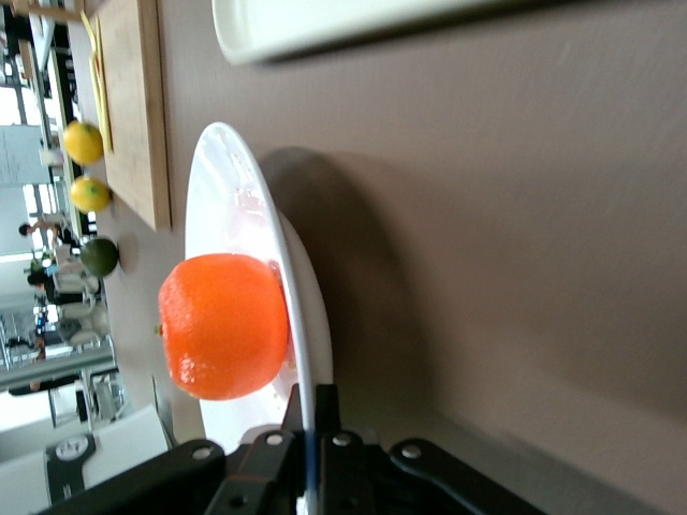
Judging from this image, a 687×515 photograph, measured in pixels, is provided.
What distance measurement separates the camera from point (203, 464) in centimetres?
10.5

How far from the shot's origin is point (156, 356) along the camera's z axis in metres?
0.623

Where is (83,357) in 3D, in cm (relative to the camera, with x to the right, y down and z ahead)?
(-73.5, 27.6, 115.1)

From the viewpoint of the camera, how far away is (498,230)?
12.4cm

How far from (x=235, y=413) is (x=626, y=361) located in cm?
22.4

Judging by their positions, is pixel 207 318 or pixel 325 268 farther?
pixel 325 268

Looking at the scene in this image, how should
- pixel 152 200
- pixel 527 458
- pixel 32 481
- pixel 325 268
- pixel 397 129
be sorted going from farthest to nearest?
pixel 32 481, pixel 152 200, pixel 325 268, pixel 397 129, pixel 527 458

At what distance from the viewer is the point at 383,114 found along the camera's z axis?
15.7 cm

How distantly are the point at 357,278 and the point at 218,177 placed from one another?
0.350 ft

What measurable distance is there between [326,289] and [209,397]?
7.2 cm

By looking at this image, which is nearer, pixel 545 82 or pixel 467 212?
pixel 545 82

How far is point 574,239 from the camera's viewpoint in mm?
106

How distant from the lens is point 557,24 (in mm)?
102

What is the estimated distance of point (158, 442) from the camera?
582mm

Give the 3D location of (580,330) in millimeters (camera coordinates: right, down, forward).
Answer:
(61, 19, 108)

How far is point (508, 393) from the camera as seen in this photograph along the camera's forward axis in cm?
12.9

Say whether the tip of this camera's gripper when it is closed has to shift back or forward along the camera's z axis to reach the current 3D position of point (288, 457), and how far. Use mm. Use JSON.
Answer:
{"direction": "back", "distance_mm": 53}

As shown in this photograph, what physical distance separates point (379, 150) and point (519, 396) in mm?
100

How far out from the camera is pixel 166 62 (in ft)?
1.217

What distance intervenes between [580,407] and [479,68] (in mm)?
100

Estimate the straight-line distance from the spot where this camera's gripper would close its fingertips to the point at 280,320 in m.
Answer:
0.041

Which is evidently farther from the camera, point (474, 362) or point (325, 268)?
point (325, 268)

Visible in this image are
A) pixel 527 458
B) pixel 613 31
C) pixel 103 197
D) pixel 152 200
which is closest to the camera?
pixel 613 31

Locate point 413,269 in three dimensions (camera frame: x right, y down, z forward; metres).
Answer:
(0.025, 0.004, 0.155)

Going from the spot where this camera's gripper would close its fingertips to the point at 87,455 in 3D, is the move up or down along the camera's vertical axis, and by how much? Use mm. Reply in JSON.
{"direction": "down", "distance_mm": 198}

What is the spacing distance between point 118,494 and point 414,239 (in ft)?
0.377

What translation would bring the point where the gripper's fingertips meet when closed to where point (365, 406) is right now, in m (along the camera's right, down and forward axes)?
(0.020, 0.009, 0.030)
